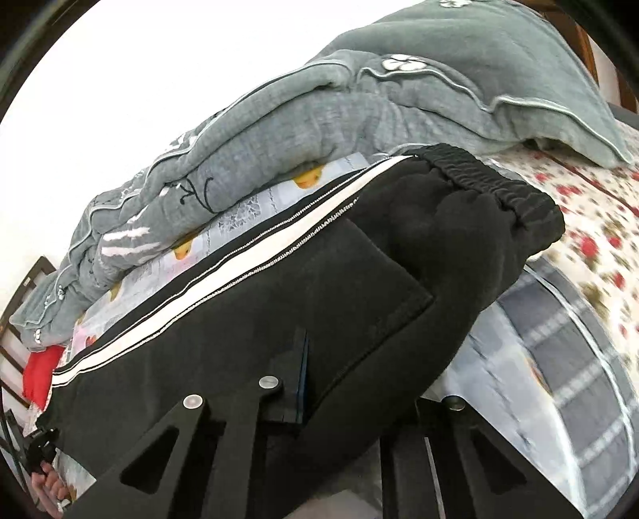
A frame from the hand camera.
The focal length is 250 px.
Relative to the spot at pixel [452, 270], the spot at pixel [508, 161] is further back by 12 cm.
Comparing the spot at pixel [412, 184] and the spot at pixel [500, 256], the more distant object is the spot at pixel [412, 184].
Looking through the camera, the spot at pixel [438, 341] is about 9 cm away.
